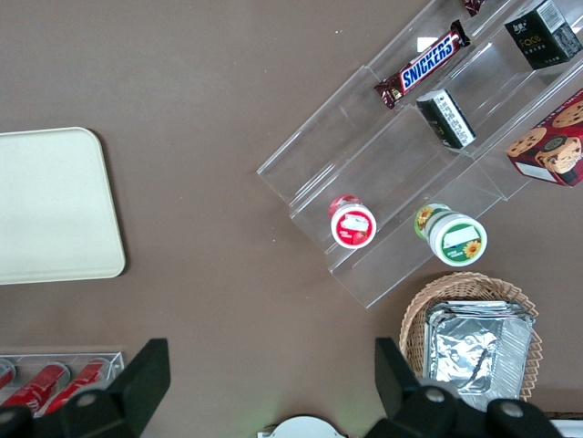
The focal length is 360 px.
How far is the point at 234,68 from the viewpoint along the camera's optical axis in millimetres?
538

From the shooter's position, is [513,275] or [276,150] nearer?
[276,150]

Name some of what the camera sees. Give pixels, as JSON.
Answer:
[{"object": "tray", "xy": [55, 205]}]

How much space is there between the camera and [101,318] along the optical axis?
2.166 feet

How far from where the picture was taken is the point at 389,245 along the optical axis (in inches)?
22.67

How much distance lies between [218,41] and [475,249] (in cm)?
44.3

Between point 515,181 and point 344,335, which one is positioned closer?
point 515,181

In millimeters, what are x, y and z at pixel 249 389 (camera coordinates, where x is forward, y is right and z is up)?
(689, -91, -328)

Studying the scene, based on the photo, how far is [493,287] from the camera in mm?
593

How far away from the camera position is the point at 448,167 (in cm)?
55.5

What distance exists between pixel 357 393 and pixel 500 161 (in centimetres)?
48.0

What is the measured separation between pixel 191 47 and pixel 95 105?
0.175m

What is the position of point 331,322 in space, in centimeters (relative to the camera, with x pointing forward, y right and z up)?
(64.7, 6.1, -19.0)

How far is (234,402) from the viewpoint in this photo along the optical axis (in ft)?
2.296

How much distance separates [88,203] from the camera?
0.602m

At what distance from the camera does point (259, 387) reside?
68.8 centimetres

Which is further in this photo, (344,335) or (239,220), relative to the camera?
(344,335)

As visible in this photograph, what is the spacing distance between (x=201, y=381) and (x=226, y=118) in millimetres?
489
